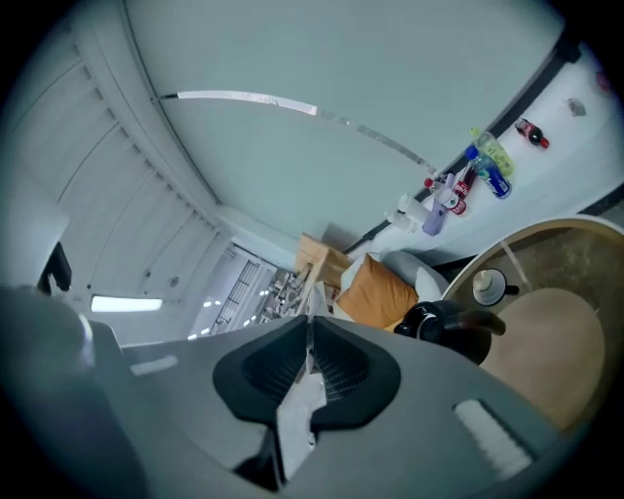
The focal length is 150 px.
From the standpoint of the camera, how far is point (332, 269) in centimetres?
132.2

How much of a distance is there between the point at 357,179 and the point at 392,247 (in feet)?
1.68

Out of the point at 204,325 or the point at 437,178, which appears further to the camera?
the point at 204,325

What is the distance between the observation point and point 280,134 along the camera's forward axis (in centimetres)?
71.4

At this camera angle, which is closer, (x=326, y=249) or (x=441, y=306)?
(x=441, y=306)

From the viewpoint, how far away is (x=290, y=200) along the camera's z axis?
1322mm

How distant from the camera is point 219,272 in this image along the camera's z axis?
4.98 meters

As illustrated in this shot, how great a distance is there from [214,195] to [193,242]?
3.478 ft

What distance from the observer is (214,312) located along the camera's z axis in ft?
15.35

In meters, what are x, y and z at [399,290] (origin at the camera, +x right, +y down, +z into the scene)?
(0.455, 0.238, 0.678)

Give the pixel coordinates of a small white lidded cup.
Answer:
[487, 288]

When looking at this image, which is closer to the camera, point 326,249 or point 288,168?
point 288,168

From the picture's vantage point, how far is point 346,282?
3.607 ft

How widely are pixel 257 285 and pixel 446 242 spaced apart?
534.9cm

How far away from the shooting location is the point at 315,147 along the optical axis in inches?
28.23

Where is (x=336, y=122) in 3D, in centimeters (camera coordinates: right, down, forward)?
(11.6, -55.1, 54.5)

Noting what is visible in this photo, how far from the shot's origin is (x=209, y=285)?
4.84m

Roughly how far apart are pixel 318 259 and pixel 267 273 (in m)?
3.88
